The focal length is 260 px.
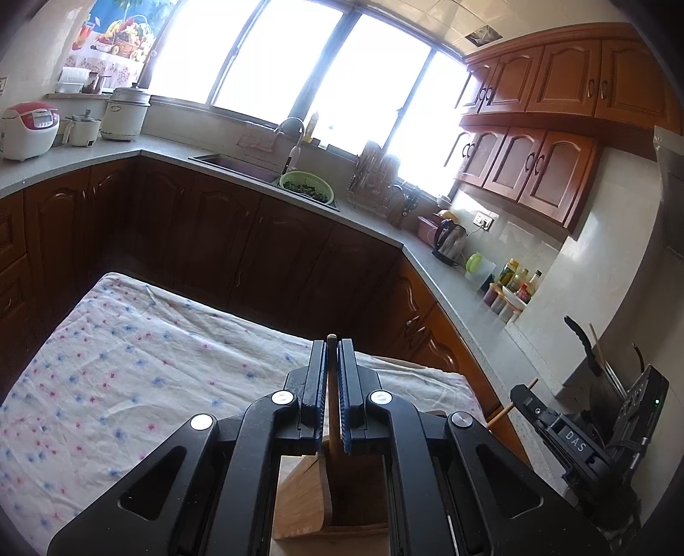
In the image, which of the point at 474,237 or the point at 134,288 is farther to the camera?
the point at 474,237

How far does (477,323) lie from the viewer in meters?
0.756

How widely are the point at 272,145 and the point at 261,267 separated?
80.2 centimetres

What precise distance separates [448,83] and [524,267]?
1515 millimetres

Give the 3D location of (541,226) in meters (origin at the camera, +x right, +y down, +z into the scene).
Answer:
(1.009, -0.258, 0.934)

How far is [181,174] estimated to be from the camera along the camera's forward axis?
102.7cm

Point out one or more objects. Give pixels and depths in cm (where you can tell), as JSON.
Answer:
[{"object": "rice cooker", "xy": [28, 131]}, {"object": "wooden utensil holder", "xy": [299, 501], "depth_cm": 15.0}, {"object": "green colander", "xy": [306, 184], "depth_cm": 141.9}, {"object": "flowered white cloth", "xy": [128, 364], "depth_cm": 25.2}, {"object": "wooden chopstick", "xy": [332, 411]}]

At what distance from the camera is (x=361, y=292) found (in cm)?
138.5

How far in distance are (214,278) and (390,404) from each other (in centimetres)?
137.8

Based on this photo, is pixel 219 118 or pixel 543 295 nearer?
pixel 543 295

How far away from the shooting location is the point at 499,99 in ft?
3.060

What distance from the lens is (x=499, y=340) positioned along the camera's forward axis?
2.365 ft

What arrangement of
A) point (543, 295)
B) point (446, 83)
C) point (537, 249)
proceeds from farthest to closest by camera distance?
point (446, 83)
point (537, 249)
point (543, 295)

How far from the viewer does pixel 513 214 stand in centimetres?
119.1

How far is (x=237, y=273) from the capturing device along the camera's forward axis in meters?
1.298

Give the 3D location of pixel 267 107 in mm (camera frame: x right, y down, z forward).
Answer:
(-435, -1217, 1537)

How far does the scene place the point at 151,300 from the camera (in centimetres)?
35.9

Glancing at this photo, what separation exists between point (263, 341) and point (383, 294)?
96.1cm
